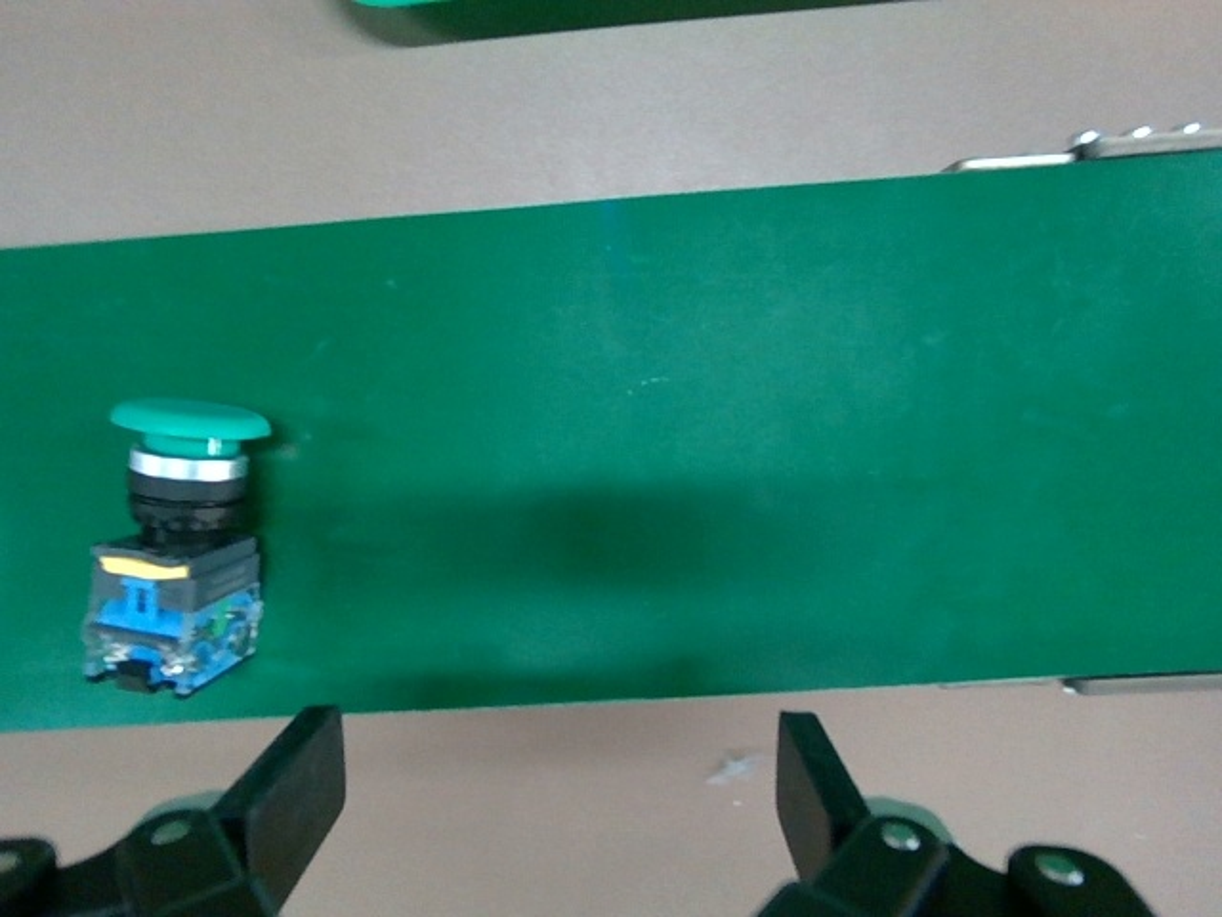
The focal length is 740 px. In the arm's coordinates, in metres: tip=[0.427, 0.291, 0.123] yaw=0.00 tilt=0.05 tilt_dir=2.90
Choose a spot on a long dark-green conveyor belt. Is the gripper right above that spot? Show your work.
Long dark-green conveyor belt: pixel (863, 430)
Going straight down, the gripper lands at: (588, 638)
Error right in the picture ~ 0.081 m
Error up in the picture ~ 0.061 m
Picture right, in the arm's axes = (cos(yaw), sin(yaw)) = (cos(0.00), sin(0.00)) = (1.000, 0.000)
Picture up, in the arm's axes = (-sin(yaw), cos(yaw)) = (0.000, 1.000)
Move = error right * picture right + error up * picture up = 0.081 * (1.000, 0.000) + 0.061 * (0.000, 1.000) = (0.081, 0.061) m
New position = tip + move = (0.427, 0.291) + (0.081, 0.061) = (0.508, 0.352) m
Length of the move = sqrt(0.081**2 + 0.061**2) = 0.101 m
Lined up (within 0.02 m)? 0.101 >= 0.02, so no
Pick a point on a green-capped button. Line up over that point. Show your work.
Green-capped button: pixel (180, 428)
Going straight down, the gripper lands at: (588, 638)
Error right in the picture ~ -0.111 m
Error up in the picture ~ 0.066 m
Picture right, in the arm's axes = (cos(yaw), sin(yaw)) = (cos(0.00), sin(0.00)) = (1.000, 0.000)
Picture up, in the arm's axes = (-sin(yaw), cos(yaw)) = (0.000, 1.000)
Move = error right * picture right + error up * picture up = -0.111 * (1.000, 0.000) + 0.066 * (0.000, 1.000) = (-0.111, 0.066) m
New position = tip + move = (0.427, 0.291) + (-0.111, 0.066) = (0.316, 0.357) m
Length of the move = sqrt((-0.111)**2 + 0.066**2) = 0.129 m
Already lined up (within 0.02 m)? 0.129 >= 0.02, so no
